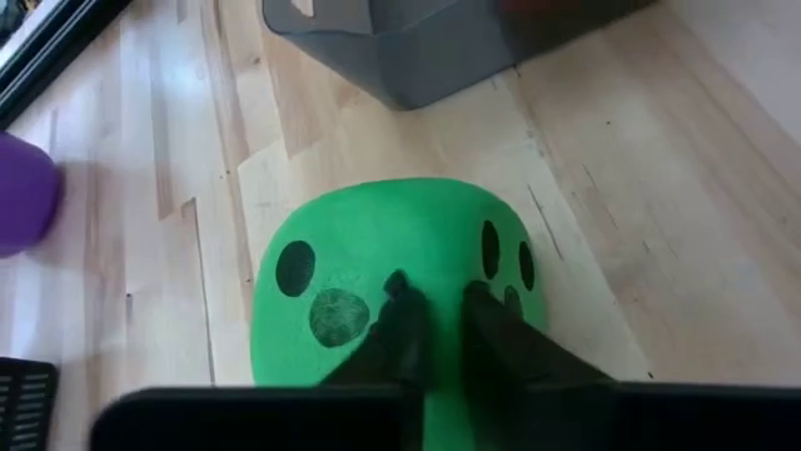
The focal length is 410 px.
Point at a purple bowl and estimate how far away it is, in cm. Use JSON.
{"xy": [29, 173], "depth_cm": 36.2}
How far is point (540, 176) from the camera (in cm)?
17.0
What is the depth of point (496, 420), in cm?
6.9
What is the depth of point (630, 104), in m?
0.160
